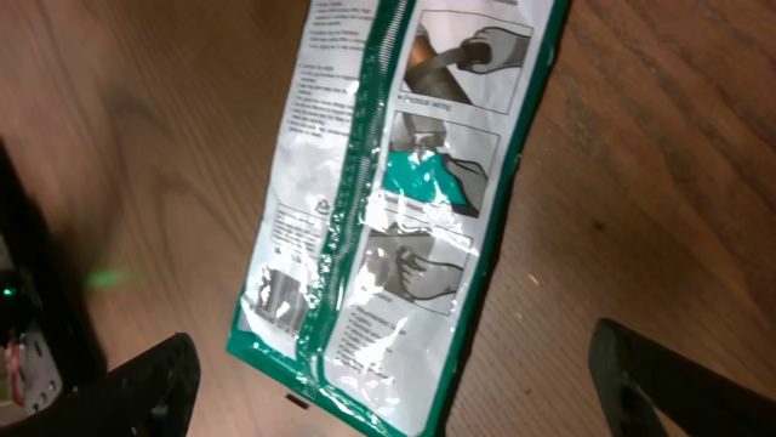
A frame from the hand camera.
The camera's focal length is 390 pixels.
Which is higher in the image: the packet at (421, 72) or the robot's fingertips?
the packet at (421, 72)

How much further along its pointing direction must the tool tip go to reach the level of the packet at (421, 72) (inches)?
5

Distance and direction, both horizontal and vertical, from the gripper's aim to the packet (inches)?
right by 1, then up by 2

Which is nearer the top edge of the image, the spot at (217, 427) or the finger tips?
the finger tips

